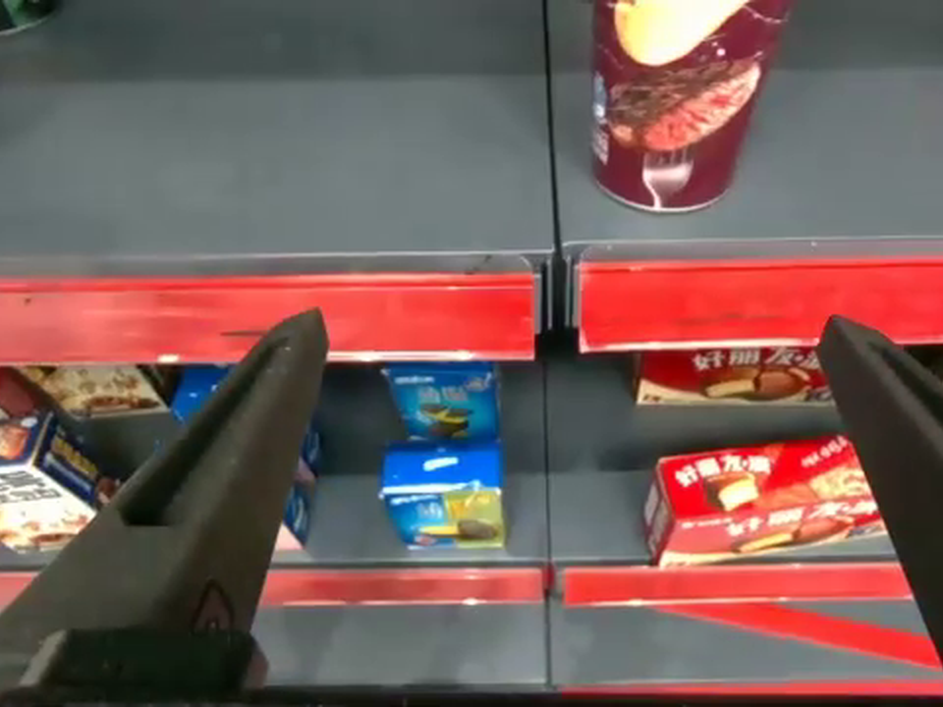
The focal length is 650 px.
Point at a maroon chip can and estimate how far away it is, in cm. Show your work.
Location: (672, 89)
Endpoints: (594, 106), (753, 106)
Size in pixels = 753 − 594 = 159 px
Real size ≈ 6.2 cm
Distance = focal length × real size / size in pixels = 650 × 6.2 / 159 = 25.3 cm
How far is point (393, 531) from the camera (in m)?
0.563
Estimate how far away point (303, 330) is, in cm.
11.3
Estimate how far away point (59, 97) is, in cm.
36.5
